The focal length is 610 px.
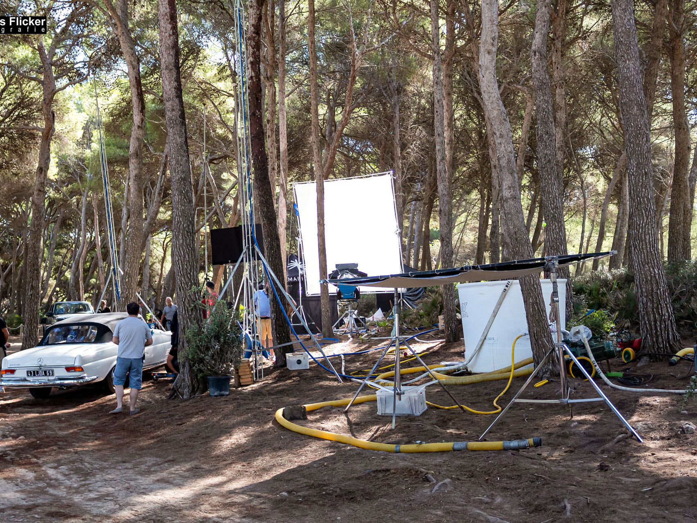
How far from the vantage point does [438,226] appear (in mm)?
42867

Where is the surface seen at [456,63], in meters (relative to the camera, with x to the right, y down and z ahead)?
(3.28, -6.03, 18.67)

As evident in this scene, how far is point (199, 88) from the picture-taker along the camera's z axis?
20.9 m

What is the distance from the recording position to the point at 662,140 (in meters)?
28.0

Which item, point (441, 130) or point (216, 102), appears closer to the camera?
point (441, 130)

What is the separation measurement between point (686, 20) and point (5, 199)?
27.3m

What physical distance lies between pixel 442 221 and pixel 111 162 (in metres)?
16.3

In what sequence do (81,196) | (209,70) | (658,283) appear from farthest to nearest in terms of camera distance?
(81,196) > (209,70) > (658,283)

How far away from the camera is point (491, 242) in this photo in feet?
68.9

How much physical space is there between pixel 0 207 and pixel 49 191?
2.64 m

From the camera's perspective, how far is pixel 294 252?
31857 mm

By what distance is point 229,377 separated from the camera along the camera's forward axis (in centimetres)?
929

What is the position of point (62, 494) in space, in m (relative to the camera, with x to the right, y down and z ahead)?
(-2.32, 1.89, 4.94)

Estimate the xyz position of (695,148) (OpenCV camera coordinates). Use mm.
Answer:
(8805, -2872, 15624)

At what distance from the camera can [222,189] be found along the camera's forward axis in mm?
32696

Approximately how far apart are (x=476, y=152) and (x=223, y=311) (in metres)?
16.5

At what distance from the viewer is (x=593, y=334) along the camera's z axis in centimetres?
1013

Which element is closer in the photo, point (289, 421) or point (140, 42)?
point (289, 421)

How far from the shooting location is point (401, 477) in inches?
199

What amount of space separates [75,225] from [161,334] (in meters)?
27.4

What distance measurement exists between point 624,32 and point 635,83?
826 mm

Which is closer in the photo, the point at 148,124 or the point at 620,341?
the point at 620,341

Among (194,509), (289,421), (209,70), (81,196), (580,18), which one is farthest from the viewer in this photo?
(81,196)
